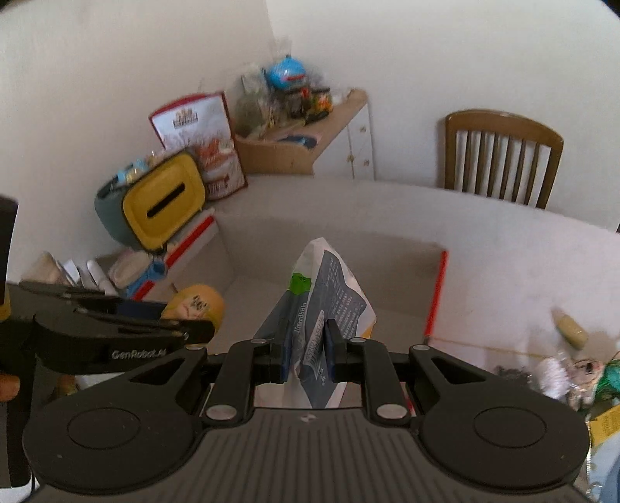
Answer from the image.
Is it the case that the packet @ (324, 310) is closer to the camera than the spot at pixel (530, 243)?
Yes.
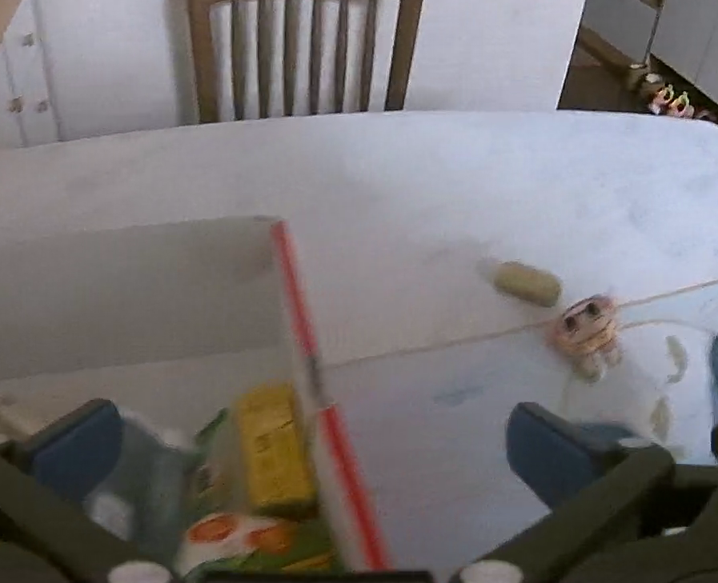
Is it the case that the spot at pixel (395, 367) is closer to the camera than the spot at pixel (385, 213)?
Yes.
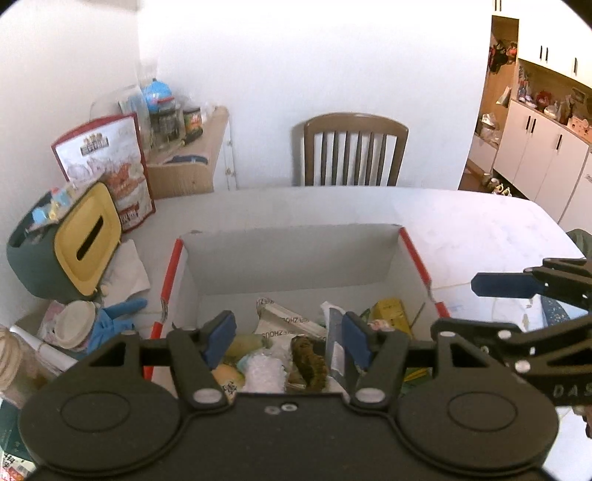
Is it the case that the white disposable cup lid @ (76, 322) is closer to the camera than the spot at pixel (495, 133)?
Yes.
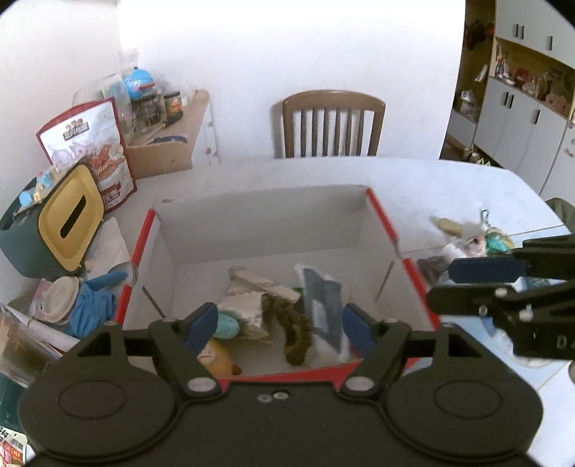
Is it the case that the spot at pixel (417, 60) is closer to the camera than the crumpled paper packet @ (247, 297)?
No.
